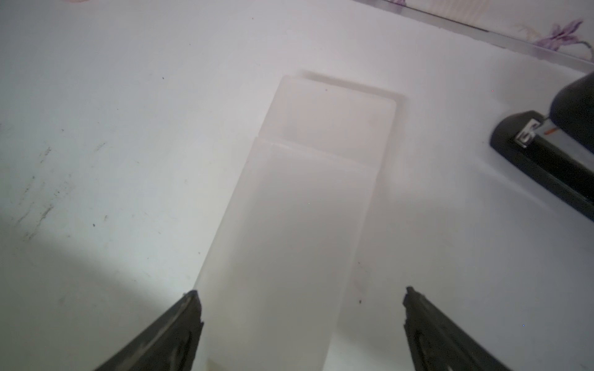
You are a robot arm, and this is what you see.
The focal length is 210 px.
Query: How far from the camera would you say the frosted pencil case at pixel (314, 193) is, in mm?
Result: 130 millimeters
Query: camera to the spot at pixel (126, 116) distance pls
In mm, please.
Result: 163 millimeters
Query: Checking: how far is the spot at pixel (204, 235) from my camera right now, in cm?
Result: 13.1 centimeters
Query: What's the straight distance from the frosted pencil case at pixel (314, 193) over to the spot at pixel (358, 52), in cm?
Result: 11.0 centimeters
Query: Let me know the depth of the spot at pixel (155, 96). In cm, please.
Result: 16.5 centimeters
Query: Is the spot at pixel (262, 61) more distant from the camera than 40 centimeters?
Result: No
